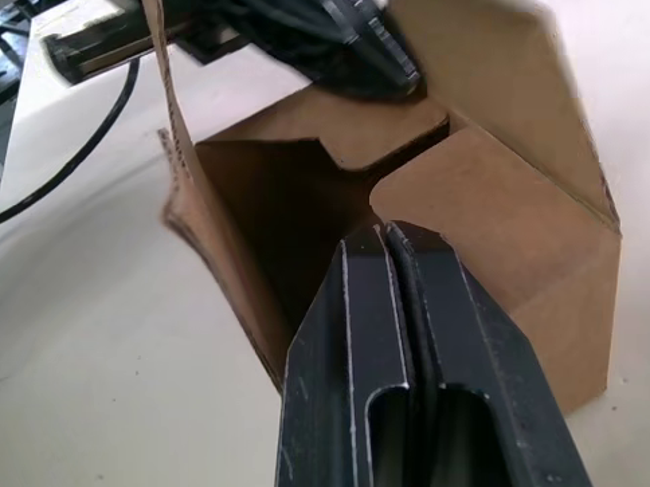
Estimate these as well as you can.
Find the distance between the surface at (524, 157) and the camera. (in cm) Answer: 11.1
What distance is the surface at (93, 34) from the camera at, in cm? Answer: 15.9
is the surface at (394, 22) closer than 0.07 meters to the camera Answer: no
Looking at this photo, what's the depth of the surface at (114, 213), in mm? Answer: 275
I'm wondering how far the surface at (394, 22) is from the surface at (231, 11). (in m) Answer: 0.050
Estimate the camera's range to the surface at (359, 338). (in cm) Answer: 6.4
